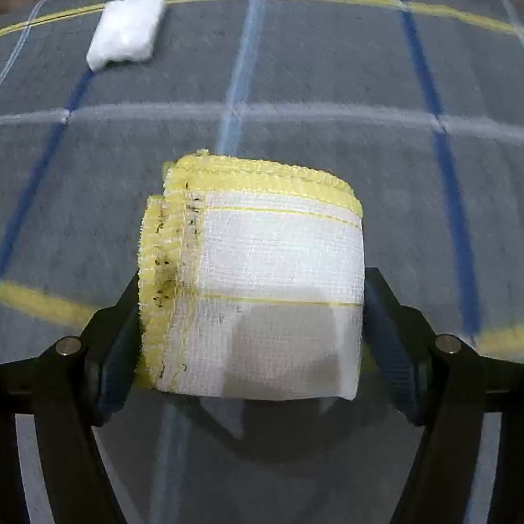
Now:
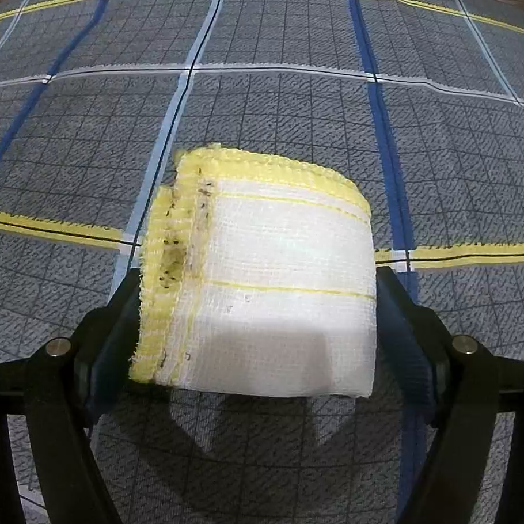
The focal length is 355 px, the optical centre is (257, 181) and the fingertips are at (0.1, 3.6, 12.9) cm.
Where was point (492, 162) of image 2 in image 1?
out of view
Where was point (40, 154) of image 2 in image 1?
[67, 220]
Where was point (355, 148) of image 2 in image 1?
[425, 218]
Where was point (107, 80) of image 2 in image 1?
[137, 124]
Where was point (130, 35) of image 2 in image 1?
[157, 60]
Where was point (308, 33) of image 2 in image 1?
[362, 61]
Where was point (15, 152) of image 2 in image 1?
[38, 215]
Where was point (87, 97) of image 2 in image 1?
[115, 147]
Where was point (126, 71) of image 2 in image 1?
[158, 112]
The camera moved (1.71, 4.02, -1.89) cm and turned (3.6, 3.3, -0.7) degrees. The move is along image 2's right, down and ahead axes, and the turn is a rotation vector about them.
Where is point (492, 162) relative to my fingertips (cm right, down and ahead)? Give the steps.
In image 1: out of view, so can't triangulate
Depth ≈ 15.0 cm
Right of the camera ≈ 11.8 cm
Down from the camera ≈ -1.0 cm
Offset = (right, down, depth) - fingertips = (11.8, -1.0, 15.0) - (0.1, 3.6, 12.9) = (11.7, -4.6, 2.1) cm
Is that point where the fingertips would close? no
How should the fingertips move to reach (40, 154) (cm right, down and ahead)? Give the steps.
In image 1: (67, 220)
Lens distortion: too large to triangulate
Depth ≈ 16.1 cm
Right of the camera ≈ -11.4 cm
Down from the camera ≈ -1.4 cm
Offset = (right, down, depth) - fingertips = (-11.4, -1.4, 16.1) - (0.1, 3.6, 12.9) = (-11.5, -5.0, 3.2) cm
Is that point where the fingertips would close? no
